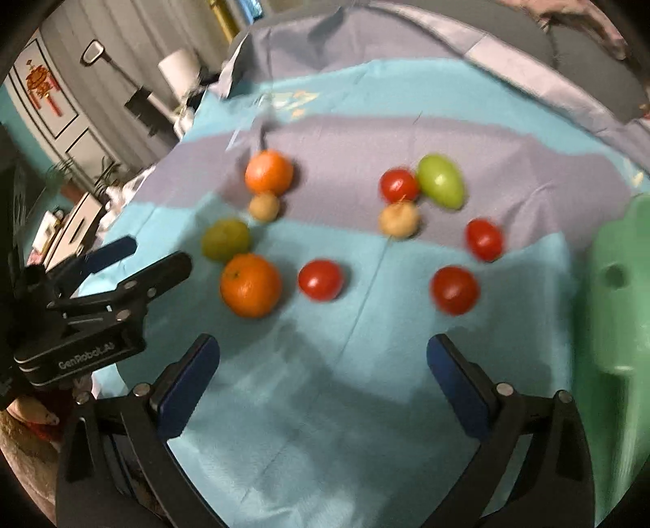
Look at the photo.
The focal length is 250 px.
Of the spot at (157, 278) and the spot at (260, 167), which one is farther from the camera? the spot at (260, 167)
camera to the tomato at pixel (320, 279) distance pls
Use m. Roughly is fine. around 0.15 m
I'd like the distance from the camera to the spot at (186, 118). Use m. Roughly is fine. around 0.53 m
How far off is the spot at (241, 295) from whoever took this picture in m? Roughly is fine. around 0.15 m
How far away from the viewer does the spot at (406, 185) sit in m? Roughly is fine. around 0.17 m
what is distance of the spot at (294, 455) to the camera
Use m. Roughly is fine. around 0.10 m
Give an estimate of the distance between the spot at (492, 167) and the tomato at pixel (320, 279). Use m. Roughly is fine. around 0.16 m
